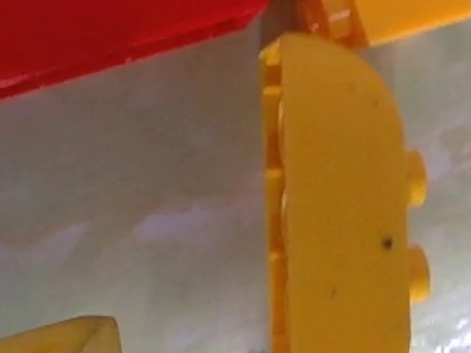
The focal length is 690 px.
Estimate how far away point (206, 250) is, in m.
0.134
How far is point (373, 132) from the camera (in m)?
0.107
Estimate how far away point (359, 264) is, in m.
0.106
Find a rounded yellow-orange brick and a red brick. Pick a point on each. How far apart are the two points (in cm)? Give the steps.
Rounded yellow-orange brick: at (336, 253), depth: about 10.6 cm
Red brick: at (28, 14), depth: about 9.9 cm
Gap in the image plane: about 5.7 cm
Depth gap = 10.6 - 9.9 = 0.7 cm
Distance = sqrt(gap in the image plane^2 + depth gap^2) = sqrt(5.7^2 + 0.7^2) = 5.7 cm
